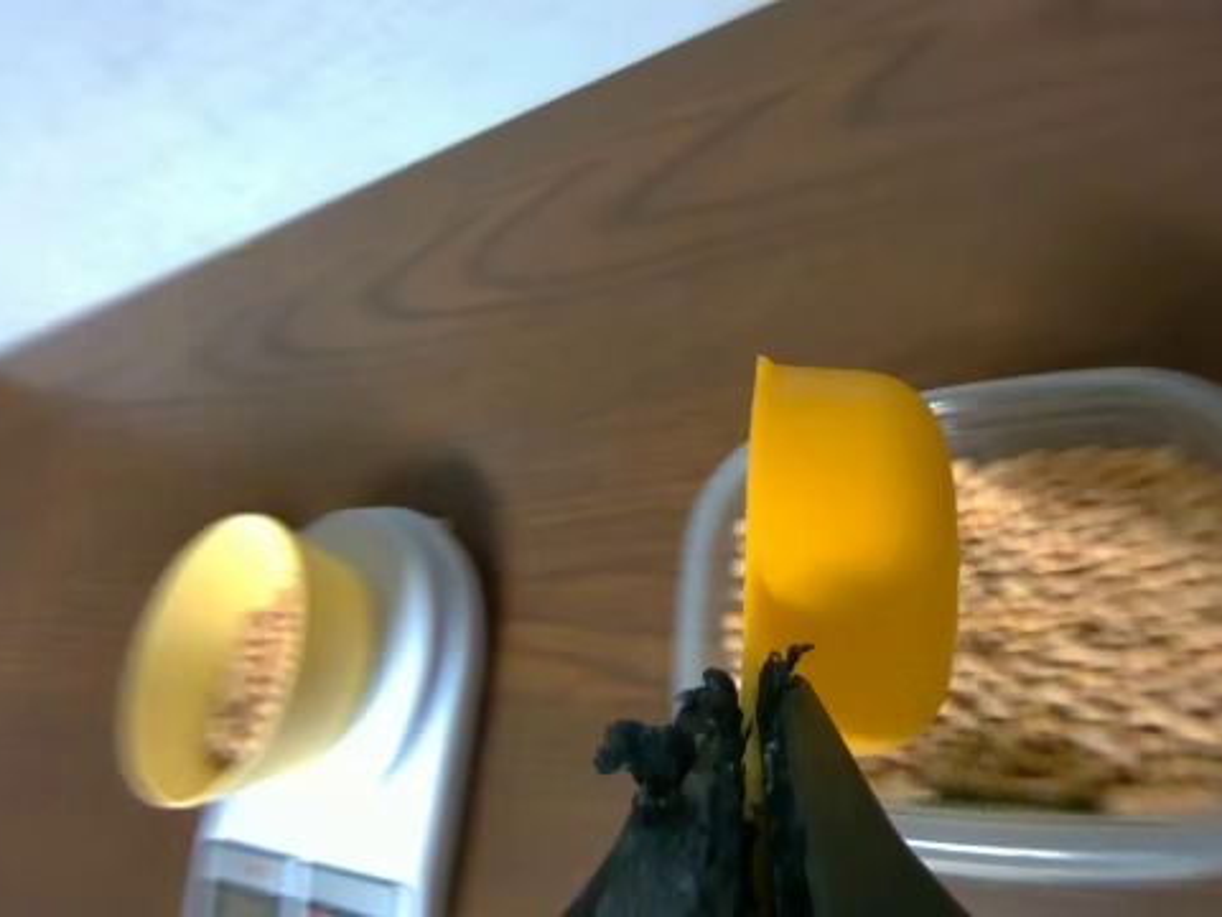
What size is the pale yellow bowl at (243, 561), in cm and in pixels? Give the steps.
Physical size ≈ 11.4 cm
Opposite edges: (177, 806), (308, 544)
Size in pixels = √((308 − 177)² + (806 − 544)²) = 293 px
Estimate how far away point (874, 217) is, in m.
0.352
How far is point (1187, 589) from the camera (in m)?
0.203
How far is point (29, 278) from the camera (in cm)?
72.8
